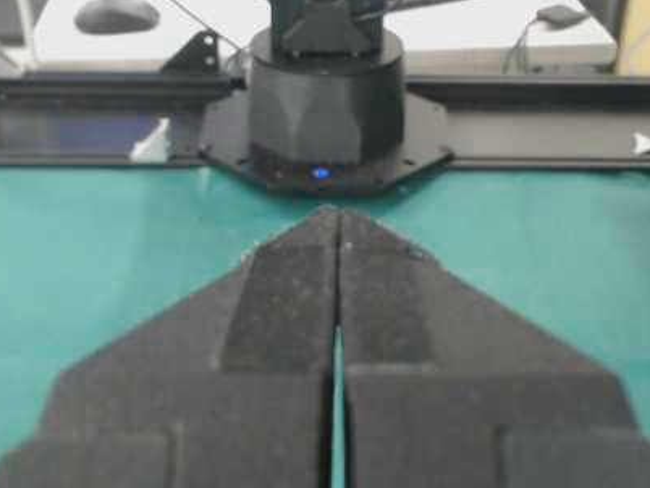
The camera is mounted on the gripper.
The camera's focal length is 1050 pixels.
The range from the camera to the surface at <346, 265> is 5.4 in.
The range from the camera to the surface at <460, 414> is 3.4 in.
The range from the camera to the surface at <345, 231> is 5.7 in.
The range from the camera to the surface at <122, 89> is 36.7 in.
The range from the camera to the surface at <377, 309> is 4.5 in.
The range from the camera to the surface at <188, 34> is 45.9 in.
